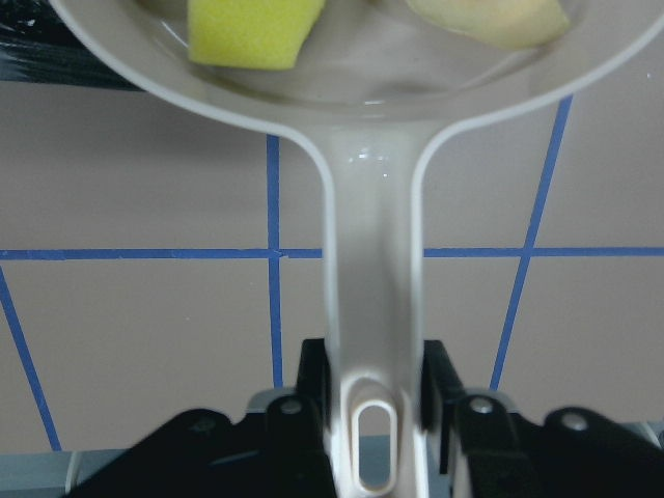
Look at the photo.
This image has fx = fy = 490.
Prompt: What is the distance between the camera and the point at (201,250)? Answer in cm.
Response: ~41.8 cm

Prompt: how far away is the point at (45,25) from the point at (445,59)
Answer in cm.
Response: ~20.9 cm

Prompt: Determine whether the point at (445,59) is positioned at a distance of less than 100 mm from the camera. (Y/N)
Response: N

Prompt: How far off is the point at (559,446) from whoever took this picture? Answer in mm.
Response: ~101 mm

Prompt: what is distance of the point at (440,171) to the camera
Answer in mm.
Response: ~409 mm

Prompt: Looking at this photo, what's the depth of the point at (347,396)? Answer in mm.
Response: ~150 mm

